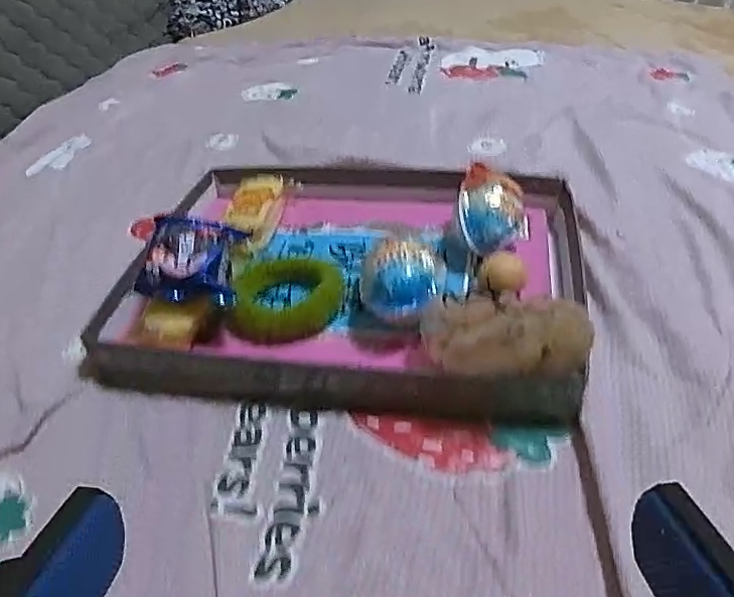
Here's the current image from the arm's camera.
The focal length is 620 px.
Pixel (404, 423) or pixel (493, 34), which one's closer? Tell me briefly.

Out of pixel (493, 34) and pixel (404, 423), closest to the camera is pixel (404, 423).

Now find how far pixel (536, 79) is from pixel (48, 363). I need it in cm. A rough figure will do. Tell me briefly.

The distance from pixel (48, 363) to pixel (536, 79) is 65 cm.

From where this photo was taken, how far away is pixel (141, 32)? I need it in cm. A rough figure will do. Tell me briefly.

Along the camera's viewing axis, pixel (141, 32) is 115 cm out.

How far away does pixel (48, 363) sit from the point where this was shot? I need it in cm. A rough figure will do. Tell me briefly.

In this image, the depth of pixel (48, 363) is roughly 38 cm.

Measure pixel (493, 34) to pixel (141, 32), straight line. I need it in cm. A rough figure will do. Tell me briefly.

A straight line from pixel (493, 34) to pixel (141, 32) would be 72 cm long.

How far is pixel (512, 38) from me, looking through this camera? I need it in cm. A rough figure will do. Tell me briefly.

The camera is separated from pixel (512, 38) by 96 cm.

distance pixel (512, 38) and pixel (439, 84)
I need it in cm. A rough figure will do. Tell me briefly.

The actual distance between pixel (512, 38) and pixel (439, 84) is close to 33 cm.

